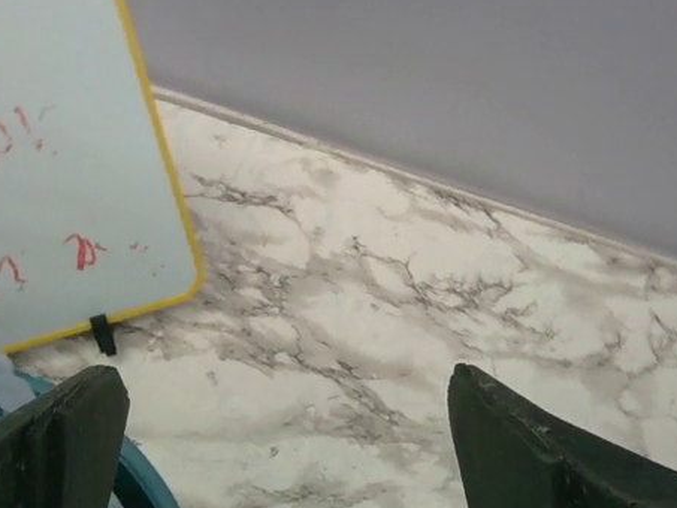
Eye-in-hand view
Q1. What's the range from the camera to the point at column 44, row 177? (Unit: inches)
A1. 18.0 in

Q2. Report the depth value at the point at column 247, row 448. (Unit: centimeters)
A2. 50.1 cm

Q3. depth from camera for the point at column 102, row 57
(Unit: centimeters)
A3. 44.1 cm

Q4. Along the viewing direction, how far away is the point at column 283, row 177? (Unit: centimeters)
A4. 62.4 cm

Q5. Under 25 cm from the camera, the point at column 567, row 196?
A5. no

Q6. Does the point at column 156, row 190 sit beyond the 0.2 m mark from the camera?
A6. yes

